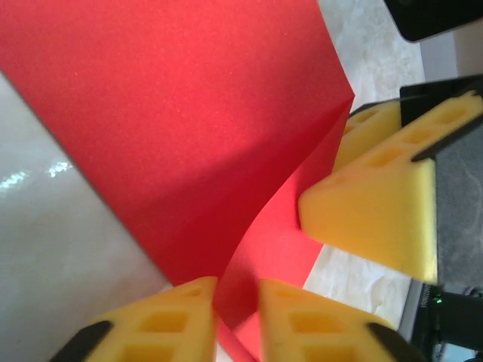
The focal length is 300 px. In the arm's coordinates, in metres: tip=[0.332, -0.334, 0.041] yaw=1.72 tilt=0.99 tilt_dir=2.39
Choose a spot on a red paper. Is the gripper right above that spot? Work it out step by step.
Red paper: at (186, 105)
Where the gripper would land: (239, 291)
Gap right in the picture: about -0.007 m
Gap up in the picture: about 0.063 m
Picture right, in the arm's axes = (cos(yaw), sin(yaw)) = (cos(1.72), sin(1.72)) = (-0.149, 0.989)
Picture up, in the arm's axes = (-sin(yaw), cos(yaw)) = (-0.989, -0.149)
Move = gap right * picture right + gap up * picture up = -0.007 * (-0.149, 0.989) + 0.063 * (-0.989, -0.149) = (-0.061, -0.016) m
New position = tip + move = (0.332, -0.334) + (-0.061, -0.016) = (0.271, -0.350) m
Length of the move = sqrt((-0.061)^2 + (-0.016)^2) = 0.063 m
Lined up (within 0.02 m)? 0.063 >= 0.02, so no
